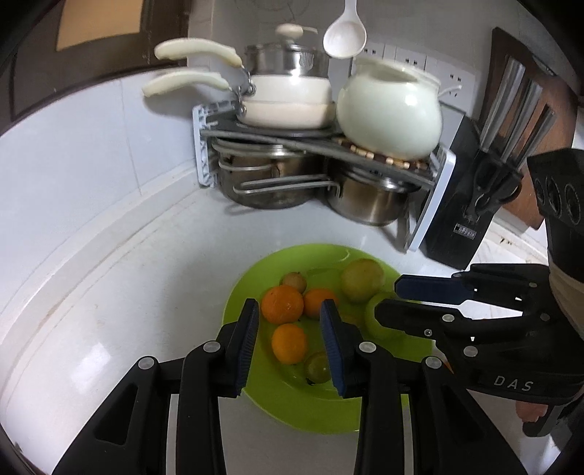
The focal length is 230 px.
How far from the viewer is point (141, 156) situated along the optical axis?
0.902 feet

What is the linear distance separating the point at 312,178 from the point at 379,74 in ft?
0.615

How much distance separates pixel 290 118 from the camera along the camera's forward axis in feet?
0.930

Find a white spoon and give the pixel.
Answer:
(345, 37)

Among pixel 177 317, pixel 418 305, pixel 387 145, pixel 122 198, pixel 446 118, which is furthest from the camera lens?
pixel 446 118

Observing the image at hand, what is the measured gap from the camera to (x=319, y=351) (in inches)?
7.76

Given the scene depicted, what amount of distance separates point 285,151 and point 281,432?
32.6 cm

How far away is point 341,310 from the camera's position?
0.760 feet

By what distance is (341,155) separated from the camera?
0.866 ft

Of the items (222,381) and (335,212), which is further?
(335,212)

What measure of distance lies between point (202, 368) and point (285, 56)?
363mm

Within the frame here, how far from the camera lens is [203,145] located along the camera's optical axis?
34.5 centimetres

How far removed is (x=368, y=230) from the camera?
1.171 feet

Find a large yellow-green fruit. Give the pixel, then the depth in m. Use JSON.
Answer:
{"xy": [362, 280], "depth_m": 0.217}

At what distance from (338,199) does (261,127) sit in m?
0.170

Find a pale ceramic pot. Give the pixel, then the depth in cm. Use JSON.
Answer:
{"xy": [389, 113], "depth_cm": 20.4}

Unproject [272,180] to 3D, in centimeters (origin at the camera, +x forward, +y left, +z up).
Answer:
(30.5, 2.4, 9.5)

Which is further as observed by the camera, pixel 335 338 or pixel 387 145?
pixel 387 145

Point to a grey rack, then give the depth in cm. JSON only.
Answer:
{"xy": [277, 136], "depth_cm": 28.5}

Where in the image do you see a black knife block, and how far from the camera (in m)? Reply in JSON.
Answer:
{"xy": [460, 216], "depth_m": 0.259}

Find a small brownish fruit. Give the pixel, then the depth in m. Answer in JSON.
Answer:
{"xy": [293, 281], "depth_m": 0.230}

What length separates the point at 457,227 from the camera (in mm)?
267

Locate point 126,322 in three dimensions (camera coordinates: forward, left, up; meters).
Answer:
(0.196, 0.185, -0.084)
